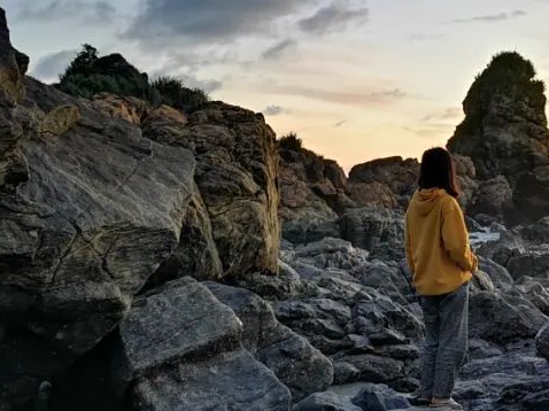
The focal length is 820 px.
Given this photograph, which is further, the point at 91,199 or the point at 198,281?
the point at 198,281

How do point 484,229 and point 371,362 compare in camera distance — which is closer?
point 371,362

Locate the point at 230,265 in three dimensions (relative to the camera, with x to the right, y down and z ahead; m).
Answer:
(-0.80, 1.11, 15.74)

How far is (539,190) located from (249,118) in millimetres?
61274

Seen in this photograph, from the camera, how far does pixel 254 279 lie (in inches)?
642

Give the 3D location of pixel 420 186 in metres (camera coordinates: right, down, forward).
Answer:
(1.95, -0.25, 10.76)

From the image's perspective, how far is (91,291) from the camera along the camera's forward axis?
10.7m

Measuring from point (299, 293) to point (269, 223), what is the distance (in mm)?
1555

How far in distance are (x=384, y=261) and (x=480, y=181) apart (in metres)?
49.9

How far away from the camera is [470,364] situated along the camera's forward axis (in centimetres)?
1276

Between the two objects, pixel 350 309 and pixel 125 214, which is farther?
pixel 350 309

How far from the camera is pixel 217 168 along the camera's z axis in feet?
54.4

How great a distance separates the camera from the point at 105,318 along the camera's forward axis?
10961 millimetres

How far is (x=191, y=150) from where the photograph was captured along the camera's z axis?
14990 millimetres

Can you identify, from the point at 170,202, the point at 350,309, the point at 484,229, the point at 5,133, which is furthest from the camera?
the point at 484,229

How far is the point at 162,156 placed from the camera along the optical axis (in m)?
14.0

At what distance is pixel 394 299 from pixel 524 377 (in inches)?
386

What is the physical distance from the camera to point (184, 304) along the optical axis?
39.3ft

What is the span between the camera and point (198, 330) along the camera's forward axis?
11516 millimetres

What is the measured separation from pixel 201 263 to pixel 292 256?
12946mm

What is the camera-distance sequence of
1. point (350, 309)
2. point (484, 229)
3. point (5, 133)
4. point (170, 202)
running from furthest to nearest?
point (484, 229)
point (350, 309)
point (170, 202)
point (5, 133)

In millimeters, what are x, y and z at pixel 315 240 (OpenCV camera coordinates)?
(1902, 1563, 37652)

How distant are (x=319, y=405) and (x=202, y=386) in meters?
1.53
